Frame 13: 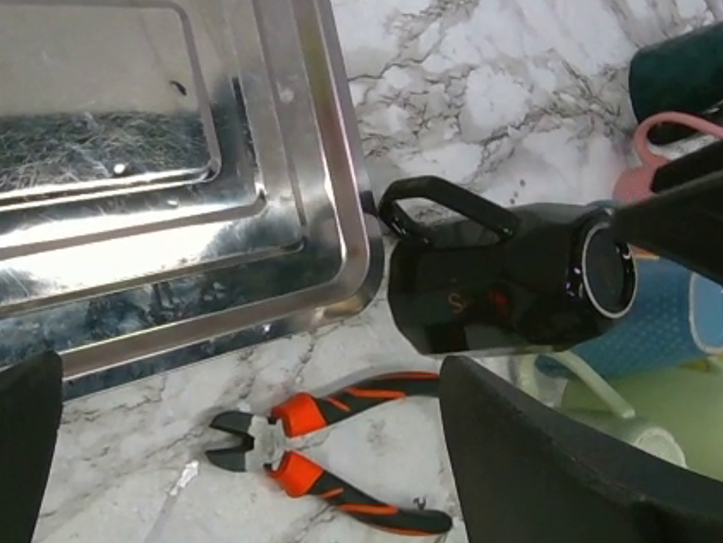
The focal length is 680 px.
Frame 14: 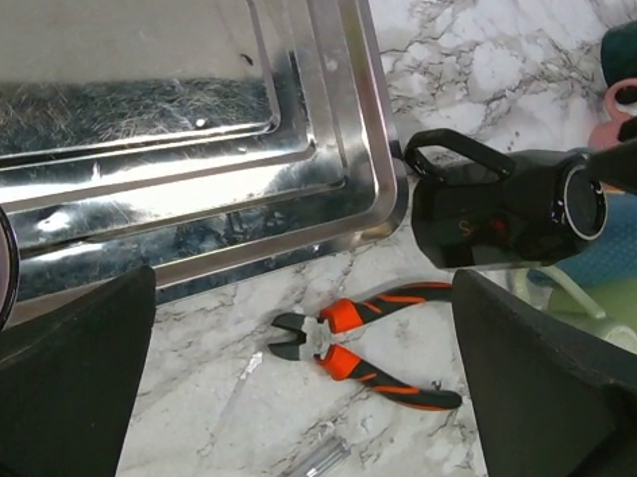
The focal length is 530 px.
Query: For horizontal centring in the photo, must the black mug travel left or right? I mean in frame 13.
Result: left
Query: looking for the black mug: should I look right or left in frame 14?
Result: right
